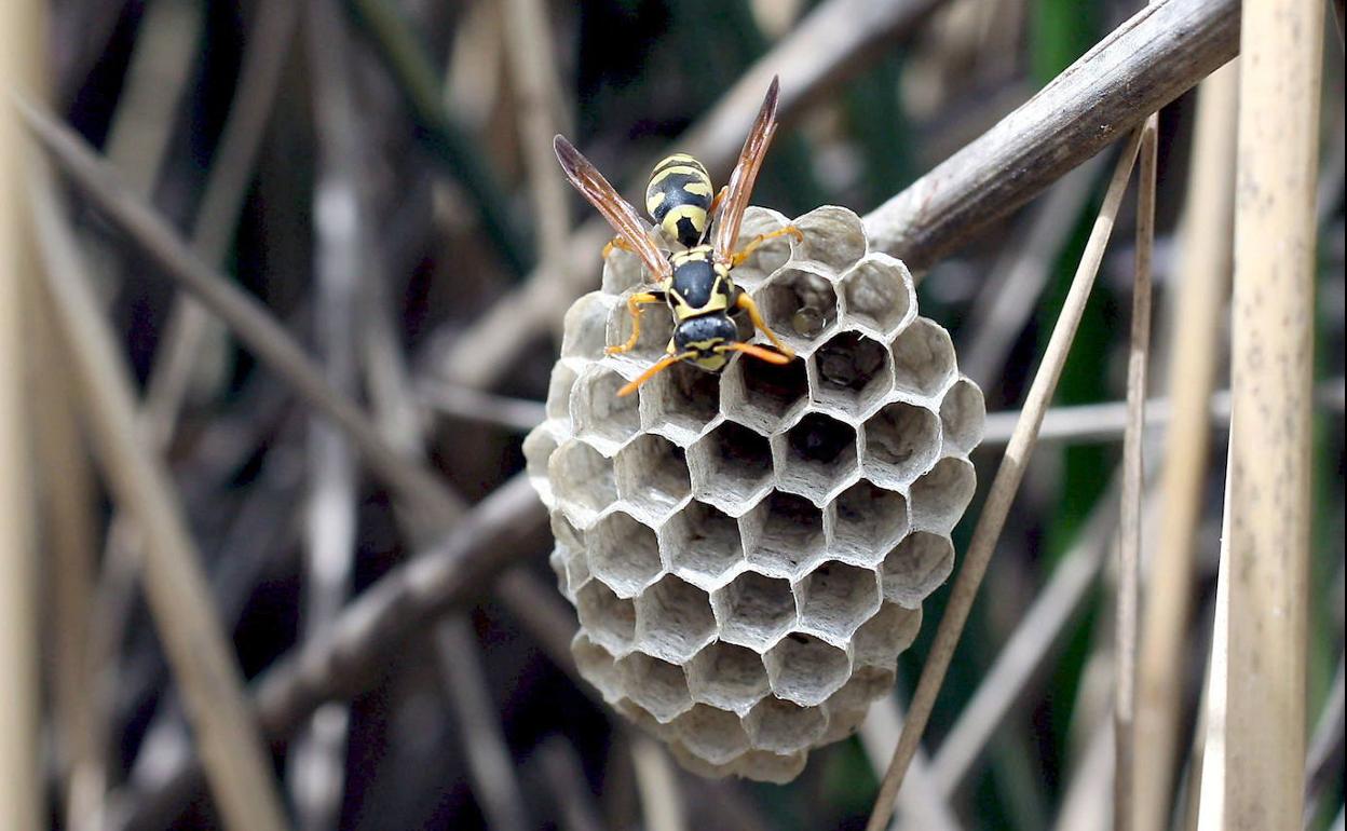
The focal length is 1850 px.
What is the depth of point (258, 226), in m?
0.215
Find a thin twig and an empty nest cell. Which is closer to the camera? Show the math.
Thin twig: at (237, 314), depth ≈ 15.3 cm
Empty nest cell: at (674, 620), depth ≈ 11.7 cm
Depths: 11.7 < 15.3
Closer to the camera: empty nest cell
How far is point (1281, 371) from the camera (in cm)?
9.6
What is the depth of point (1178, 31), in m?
0.107
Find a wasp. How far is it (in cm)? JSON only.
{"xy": [695, 259], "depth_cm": 11.6}
